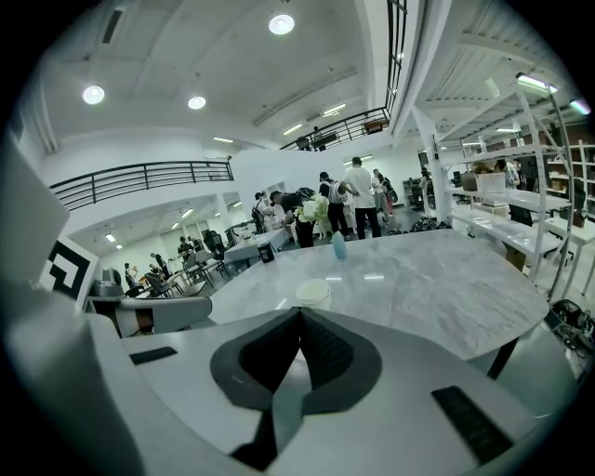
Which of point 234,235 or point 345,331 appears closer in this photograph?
point 345,331

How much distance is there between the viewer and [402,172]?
13.491 feet

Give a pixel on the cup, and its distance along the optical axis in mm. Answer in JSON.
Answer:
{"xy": [314, 294], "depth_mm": 280}

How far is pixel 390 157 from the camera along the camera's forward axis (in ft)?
13.437

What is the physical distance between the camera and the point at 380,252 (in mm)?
557

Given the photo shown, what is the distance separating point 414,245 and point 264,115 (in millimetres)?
7186

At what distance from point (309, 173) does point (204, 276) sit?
147.45 inches

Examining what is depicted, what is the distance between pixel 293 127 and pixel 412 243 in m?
6.484

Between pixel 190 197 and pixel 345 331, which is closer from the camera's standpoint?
pixel 345 331

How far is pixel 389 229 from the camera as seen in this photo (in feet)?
9.552

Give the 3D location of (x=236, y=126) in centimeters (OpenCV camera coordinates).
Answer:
(-265.0, -466.8, 456.4)

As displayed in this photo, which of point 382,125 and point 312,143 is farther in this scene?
point 312,143

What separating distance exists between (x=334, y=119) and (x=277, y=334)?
255.02 inches

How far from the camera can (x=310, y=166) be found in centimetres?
365.2

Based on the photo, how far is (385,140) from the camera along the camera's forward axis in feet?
11.974

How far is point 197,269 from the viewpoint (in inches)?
105.42

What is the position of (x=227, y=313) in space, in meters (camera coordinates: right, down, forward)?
(-0.267, 0.268, 0.442)

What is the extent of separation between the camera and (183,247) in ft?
10.957
